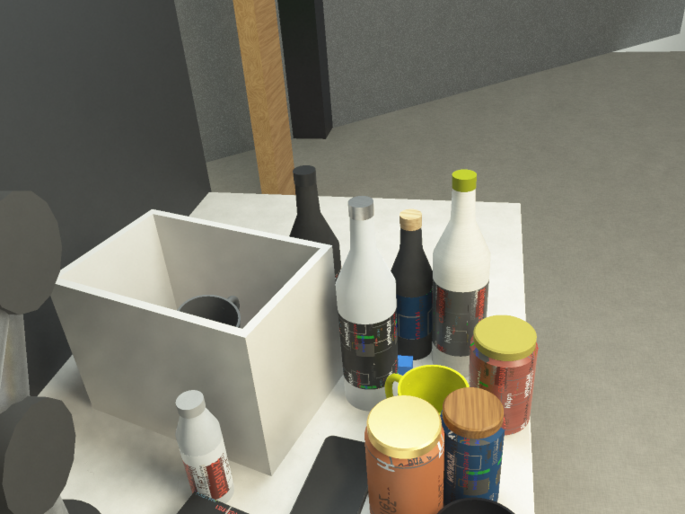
(1) Is the gap between the camera and the bottle at <459, 279> smaller than 100 centimeters? Return a boolean.
Solution: True
(2) Say the depth of the jar at <505, 366>. A rough figure will do.
Solution: 76 centimeters.
(3) How far is the jar at <505, 366> to the point at <660, 303>? A rough figure will do.
Solution: 165 centimeters.
(4) Compared with the point at <373, 418>, is the point at <660, 303> closer to the camera? Return a boolean.
Solution: False
(5) Which one is closer up, the point at <567, 296> or the point at <320, 325>?
Solution: The point at <320, 325>.
(6) Tell me the distance from the viewpoint to the point at <474, 451>. A rough figure will do.
Solution: 66 centimeters.
